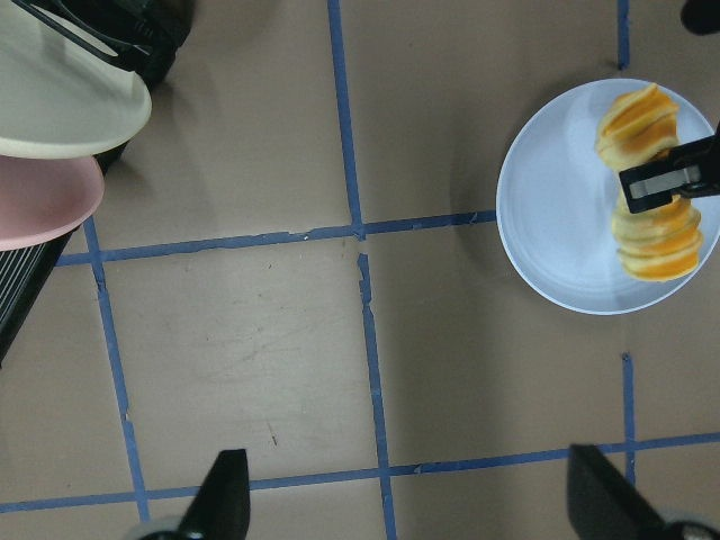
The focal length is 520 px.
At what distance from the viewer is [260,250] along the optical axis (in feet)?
1.566

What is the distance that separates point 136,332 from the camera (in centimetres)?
48.9

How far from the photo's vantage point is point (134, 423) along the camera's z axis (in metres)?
0.504

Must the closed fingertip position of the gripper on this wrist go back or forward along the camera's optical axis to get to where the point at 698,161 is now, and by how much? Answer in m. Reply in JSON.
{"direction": "forward", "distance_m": 0.144}

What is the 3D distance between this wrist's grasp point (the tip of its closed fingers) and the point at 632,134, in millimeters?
323

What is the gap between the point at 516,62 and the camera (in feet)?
1.483

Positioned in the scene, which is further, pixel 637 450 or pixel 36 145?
pixel 637 450

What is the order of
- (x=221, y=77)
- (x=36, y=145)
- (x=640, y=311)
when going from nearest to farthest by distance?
1. (x=36, y=145)
2. (x=221, y=77)
3. (x=640, y=311)

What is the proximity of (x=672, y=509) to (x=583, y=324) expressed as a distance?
8.59 inches

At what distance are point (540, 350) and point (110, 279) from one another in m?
0.407

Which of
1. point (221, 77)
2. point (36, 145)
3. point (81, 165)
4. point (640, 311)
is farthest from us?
point (640, 311)

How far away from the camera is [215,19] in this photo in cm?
44.4

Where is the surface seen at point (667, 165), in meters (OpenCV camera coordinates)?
(0.190, -0.066, 0.324)

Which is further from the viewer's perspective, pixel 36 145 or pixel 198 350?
pixel 198 350

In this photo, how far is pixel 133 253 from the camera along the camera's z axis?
1.565 feet

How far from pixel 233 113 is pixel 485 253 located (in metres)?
0.258

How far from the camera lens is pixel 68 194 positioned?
1.293ft

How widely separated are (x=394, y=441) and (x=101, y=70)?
419 millimetres

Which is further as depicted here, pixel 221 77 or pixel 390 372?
pixel 390 372

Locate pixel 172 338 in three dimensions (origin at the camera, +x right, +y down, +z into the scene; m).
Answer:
(-0.179, 0.062, 0.491)

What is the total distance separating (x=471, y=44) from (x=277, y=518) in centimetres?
48.3

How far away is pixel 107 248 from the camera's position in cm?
47.6

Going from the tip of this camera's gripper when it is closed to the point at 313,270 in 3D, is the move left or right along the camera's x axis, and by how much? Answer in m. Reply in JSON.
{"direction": "left", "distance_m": 0.058}

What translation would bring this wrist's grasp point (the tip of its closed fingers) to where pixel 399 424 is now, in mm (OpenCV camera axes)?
(23, 91, 347)

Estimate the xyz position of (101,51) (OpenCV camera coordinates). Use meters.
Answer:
(-0.203, -0.172, 0.405)

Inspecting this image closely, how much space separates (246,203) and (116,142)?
12.7 cm

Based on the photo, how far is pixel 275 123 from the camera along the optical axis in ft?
1.505
